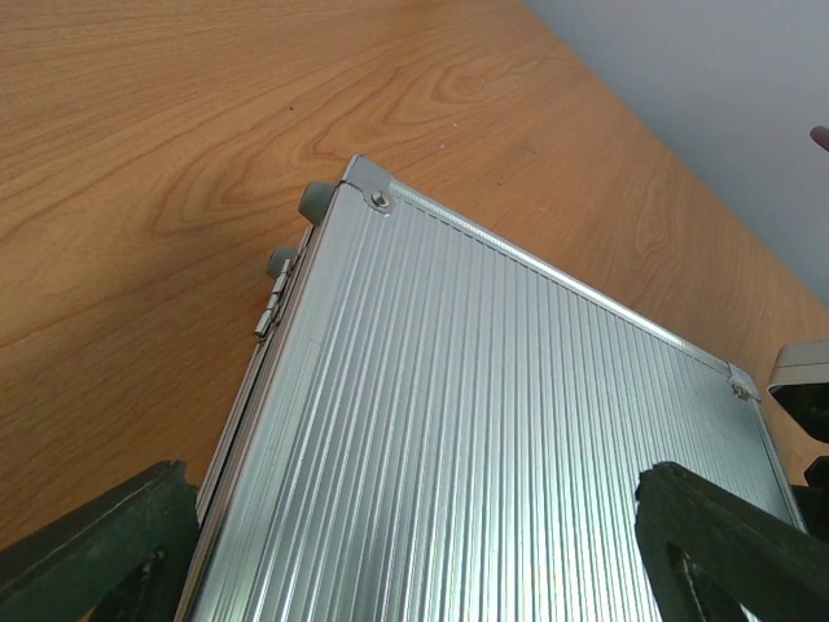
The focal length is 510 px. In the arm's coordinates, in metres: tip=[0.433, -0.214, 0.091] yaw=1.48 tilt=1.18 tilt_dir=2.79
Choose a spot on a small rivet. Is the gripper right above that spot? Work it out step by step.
Small rivet: at (378, 197)
Where the gripper would land: (385, 515)
Gap right in the image ≈ -0.008 m
Gap up in the image ≈ 0.093 m
Image right, in the arm's axes = (cos(yaw), sin(yaw)) = (cos(1.48), sin(1.48)) = (0.091, 0.996)
Image up, in the arm's axes = (-sin(yaw), cos(yaw)) = (-0.996, 0.091)
Move = gap right × image right + gap up × image up = -0.008 × (0.091, 0.996) + 0.093 × (-0.996, 0.091) = (-0.093, 0.000) m
New position = tip + move = (0.433, -0.214) + (-0.093, 0.000) = (0.340, -0.214) m
Distance to move = √((-0.093)² + 0.000²) = 0.093 m
Lined up (within 0.02 m)? 0.093 ≥ 0.02, so no
